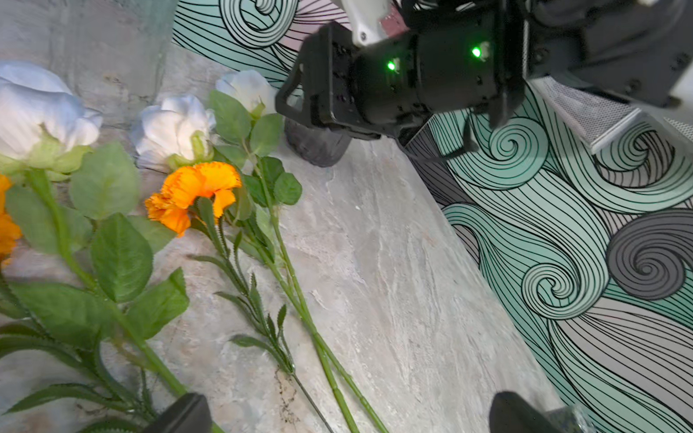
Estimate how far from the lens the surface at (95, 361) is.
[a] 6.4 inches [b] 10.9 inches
[a]
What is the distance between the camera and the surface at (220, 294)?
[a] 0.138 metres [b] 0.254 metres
[b]
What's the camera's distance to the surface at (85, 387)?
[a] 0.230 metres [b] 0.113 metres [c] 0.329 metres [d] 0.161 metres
[d]
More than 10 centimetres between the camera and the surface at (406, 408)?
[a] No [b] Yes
[b]
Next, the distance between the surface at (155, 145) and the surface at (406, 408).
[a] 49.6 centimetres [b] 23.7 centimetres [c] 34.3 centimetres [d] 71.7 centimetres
[c]
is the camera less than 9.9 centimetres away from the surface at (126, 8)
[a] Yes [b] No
[b]
